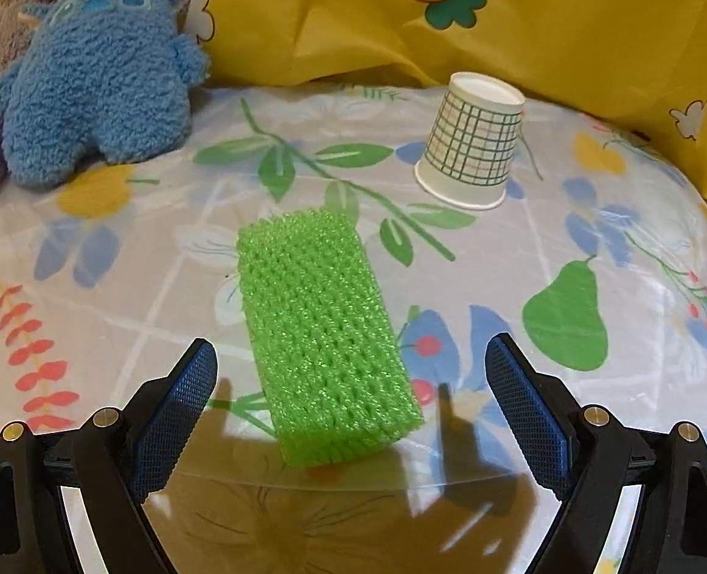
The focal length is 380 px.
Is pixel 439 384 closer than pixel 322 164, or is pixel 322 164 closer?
pixel 439 384

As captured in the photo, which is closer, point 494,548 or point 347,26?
point 494,548

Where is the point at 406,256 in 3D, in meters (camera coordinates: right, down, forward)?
(0.030, -0.017, 0.208)

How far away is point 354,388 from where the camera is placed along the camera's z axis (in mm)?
121

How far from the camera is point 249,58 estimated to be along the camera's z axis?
0.259m

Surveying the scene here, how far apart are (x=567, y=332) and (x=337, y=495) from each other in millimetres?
147

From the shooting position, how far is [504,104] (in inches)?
7.43

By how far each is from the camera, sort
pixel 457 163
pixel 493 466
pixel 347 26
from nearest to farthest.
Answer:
pixel 493 466 → pixel 457 163 → pixel 347 26

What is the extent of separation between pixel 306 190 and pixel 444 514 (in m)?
0.198

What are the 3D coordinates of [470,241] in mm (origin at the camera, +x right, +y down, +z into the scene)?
(72, -27, 219)

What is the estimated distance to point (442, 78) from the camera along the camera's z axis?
13.56 inches

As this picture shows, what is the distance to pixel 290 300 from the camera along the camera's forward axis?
0.489ft

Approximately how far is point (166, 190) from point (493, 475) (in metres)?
0.248

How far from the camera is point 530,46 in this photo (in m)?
0.285

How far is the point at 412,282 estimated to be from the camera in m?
0.196

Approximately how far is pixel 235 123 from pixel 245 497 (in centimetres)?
26.2

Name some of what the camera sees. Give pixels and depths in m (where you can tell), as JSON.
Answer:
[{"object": "upside-down paper cup", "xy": [472, 143], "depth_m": 0.209}, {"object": "blue plush toy", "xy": [101, 76], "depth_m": 0.189}, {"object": "green foam net sleeve", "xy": [323, 337]}, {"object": "purple teddy bear", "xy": [3, 9]}]

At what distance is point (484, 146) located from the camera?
20.9 centimetres
